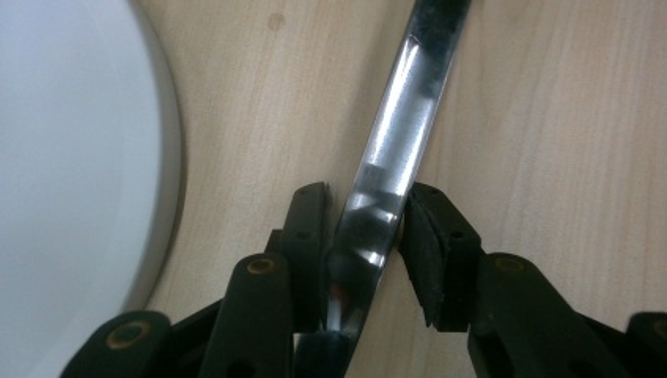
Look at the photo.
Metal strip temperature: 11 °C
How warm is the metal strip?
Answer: The metal strip is at 11 °C.
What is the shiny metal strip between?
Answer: The shiny metal strip is between two black gripper fingers.
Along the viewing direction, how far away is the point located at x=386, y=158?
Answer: 9.0 cm
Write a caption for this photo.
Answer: A black gripper reaches around a shiny metal utensil beside a round white object on a wooden surface.
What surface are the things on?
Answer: They are on a light, wood-grained surface.
